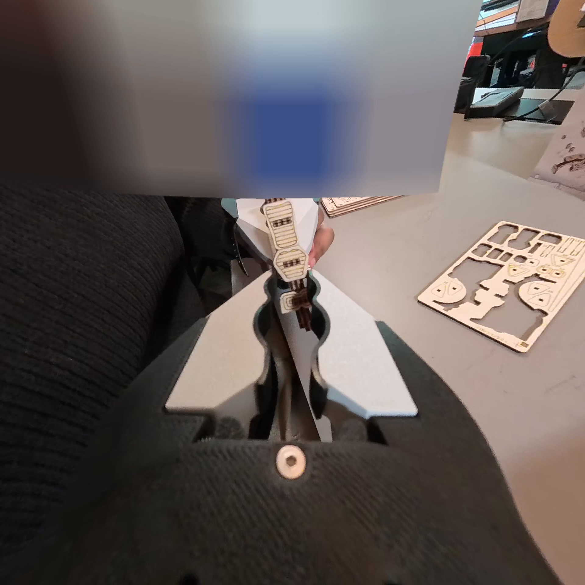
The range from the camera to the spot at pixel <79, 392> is 0.114 meters.
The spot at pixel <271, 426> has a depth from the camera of 0.207 meters.
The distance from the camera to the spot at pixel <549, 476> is 0.144 meters.
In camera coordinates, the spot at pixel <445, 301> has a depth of 0.243 meters.
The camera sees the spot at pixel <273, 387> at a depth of 0.229 meters.
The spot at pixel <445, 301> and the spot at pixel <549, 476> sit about 0.140 meters from each other.
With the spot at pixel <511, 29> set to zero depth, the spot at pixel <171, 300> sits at -1.209 meters.
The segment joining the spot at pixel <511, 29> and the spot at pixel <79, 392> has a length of 2.498 meters.
